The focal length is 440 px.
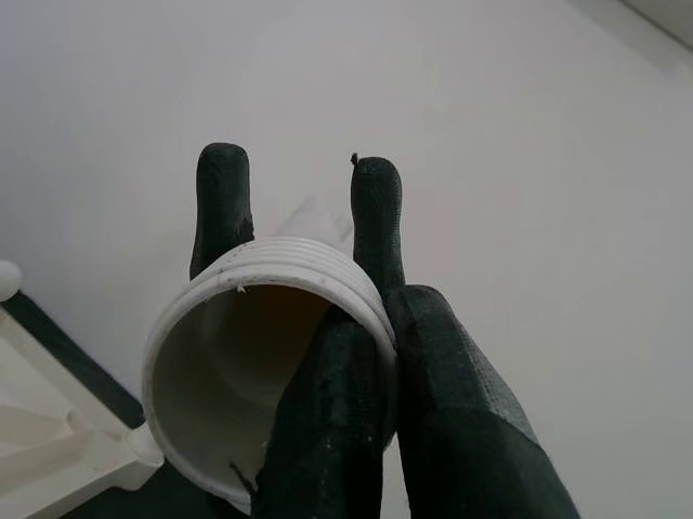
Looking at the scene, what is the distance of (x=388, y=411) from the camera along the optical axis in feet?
0.244

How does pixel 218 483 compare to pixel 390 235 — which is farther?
pixel 390 235

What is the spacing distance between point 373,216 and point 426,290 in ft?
0.182

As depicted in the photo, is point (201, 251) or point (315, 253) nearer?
point (315, 253)

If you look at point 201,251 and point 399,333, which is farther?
point 201,251

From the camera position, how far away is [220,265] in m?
0.079

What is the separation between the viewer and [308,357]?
6.9 centimetres

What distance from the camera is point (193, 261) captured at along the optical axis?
0.142 meters

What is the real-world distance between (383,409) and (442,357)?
1.6 cm

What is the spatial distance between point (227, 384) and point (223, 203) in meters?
0.062

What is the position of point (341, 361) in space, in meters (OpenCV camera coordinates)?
(-0.001, 0.014, 0.064)

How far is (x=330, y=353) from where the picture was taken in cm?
6.5

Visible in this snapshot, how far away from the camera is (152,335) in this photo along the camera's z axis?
0.076 metres

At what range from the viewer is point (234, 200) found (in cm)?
14.2

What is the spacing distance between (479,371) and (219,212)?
0.331 feet

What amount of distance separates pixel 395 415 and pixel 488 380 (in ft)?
0.060

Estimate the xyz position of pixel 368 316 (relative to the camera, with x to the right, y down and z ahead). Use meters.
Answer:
(0.003, 0.009, 0.073)

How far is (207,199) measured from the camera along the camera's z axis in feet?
0.459

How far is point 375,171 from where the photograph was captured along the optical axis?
0.438ft

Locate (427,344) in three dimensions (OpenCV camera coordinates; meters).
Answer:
(0.012, 0.013, 0.069)

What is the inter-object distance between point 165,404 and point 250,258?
0.032 meters
